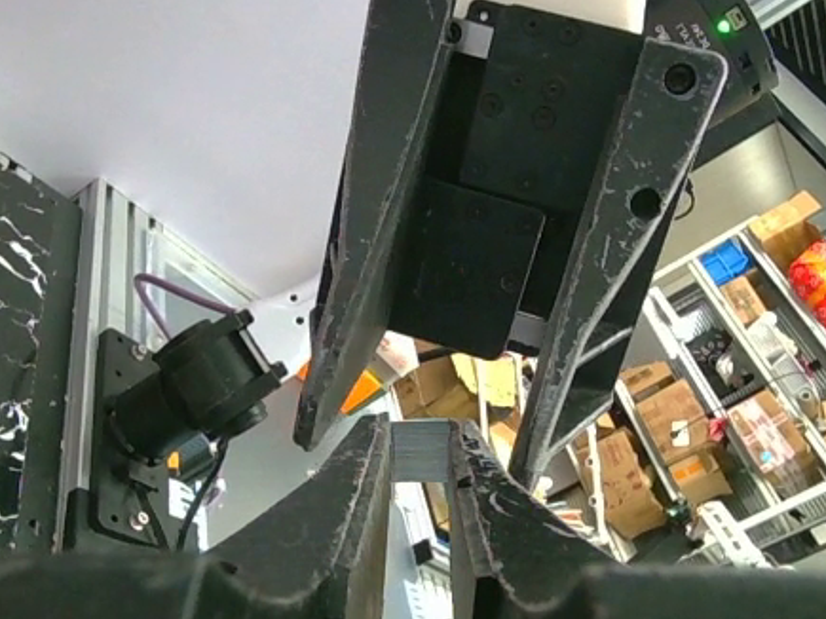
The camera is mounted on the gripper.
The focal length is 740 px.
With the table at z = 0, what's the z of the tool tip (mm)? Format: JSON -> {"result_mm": 359}
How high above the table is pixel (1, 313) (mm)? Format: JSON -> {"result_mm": 0}
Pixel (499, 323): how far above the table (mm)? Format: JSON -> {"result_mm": 371}
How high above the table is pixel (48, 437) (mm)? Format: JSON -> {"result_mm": 0}
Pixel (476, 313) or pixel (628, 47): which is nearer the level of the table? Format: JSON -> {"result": "pixel (476, 313)"}
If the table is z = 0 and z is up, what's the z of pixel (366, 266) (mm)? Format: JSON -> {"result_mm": 360}
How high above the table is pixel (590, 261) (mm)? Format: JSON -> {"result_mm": 404}
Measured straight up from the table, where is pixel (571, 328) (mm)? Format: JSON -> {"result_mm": 393}
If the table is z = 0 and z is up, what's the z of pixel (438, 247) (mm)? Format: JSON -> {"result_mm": 368}
